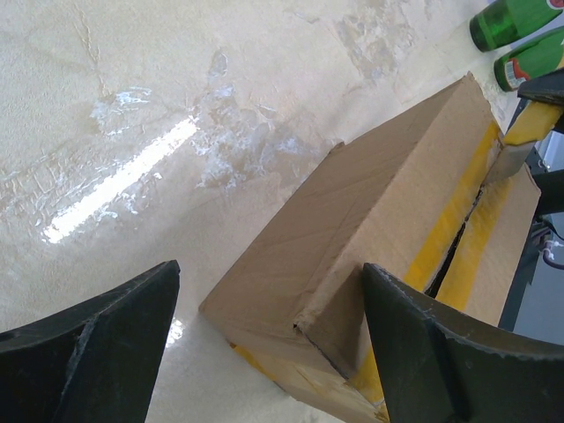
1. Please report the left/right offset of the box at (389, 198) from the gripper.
The side offset from the fingertips to the box at (389, 198) works out to 0.058 meters right.
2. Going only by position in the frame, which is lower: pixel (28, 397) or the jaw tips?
In the frame, pixel (28, 397) appears lower than the jaw tips.
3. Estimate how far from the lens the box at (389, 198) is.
The camera sees the box at (389, 198) at a depth of 0.167 meters.
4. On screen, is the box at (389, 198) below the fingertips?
No.
